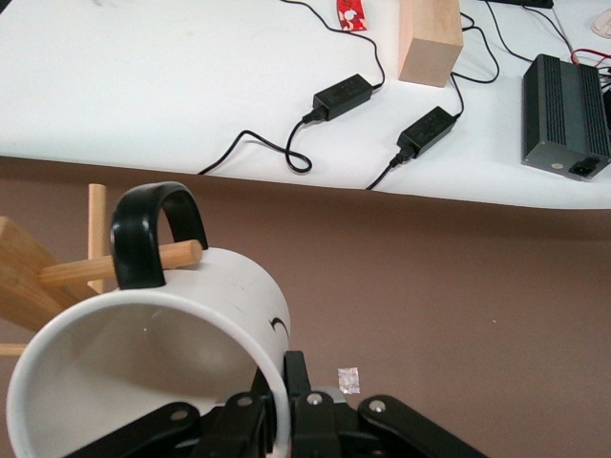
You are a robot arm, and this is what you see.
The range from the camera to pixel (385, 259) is 0.524 metres.
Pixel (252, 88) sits 0.678 metres from the camera.
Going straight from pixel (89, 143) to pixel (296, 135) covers 0.334 metres.
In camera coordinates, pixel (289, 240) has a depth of 0.524 metres.
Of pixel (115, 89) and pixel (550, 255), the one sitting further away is pixel (115, 89).
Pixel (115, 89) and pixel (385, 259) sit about 0.547 metres from each other.
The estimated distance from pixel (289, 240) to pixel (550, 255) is 0.393 metres.
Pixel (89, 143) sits 0.586 metres from the camera.
